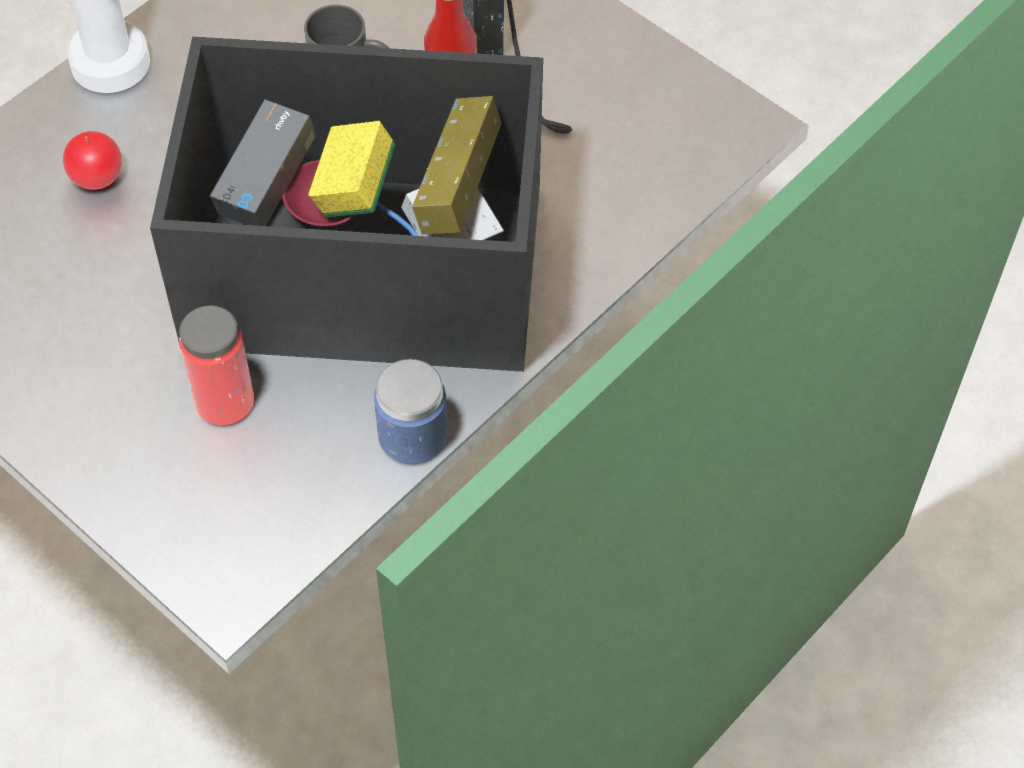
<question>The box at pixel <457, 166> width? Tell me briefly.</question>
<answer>In reality, the box at pixel <457, 166> is 0.05 metres wide.</answer>
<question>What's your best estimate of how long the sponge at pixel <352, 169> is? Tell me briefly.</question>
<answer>A ruler laid along the sponge at pixel <352, 169> would read about 0.10 metres.</answer>
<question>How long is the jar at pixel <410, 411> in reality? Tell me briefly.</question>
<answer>Along its longest axis, the jar at pixel <410, 411> measures 0.11 metres.</answer>
